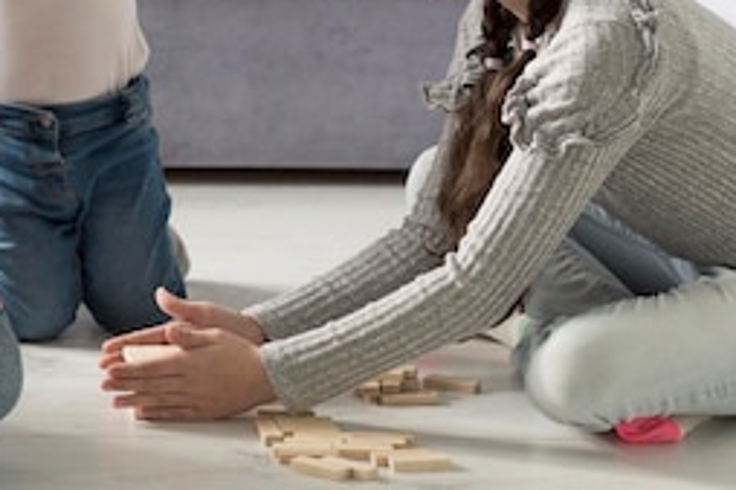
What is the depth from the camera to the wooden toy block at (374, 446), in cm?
208.4
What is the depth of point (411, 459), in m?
2.059
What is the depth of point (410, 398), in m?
2.244
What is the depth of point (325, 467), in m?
2.031
